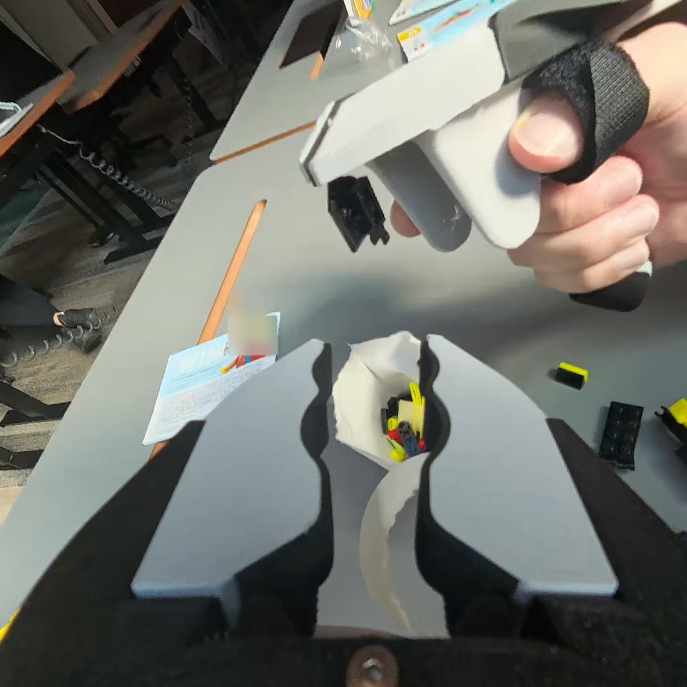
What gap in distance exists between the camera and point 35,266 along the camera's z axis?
125.52 inches

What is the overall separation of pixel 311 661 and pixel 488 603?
0.025 metres

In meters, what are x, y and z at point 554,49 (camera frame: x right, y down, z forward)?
(0.057, -0.076, 0.117)

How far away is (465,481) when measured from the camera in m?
0.076

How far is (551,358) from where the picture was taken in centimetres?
27.2

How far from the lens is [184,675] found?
0.049 meters

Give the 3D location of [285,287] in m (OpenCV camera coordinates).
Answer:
(-0.054, -0.052, 0.453)

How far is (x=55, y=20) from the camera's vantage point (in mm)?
4653

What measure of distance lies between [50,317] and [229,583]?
91.87 inches

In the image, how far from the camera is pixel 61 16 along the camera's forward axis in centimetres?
471.5

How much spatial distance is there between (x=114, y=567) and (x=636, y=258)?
0.192 meters

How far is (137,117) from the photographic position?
13.756ft

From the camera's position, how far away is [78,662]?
5.5 centimetres

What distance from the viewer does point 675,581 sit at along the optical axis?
2.23 inches

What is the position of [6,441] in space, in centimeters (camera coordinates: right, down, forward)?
(-141.8, 43.7, 197.2)
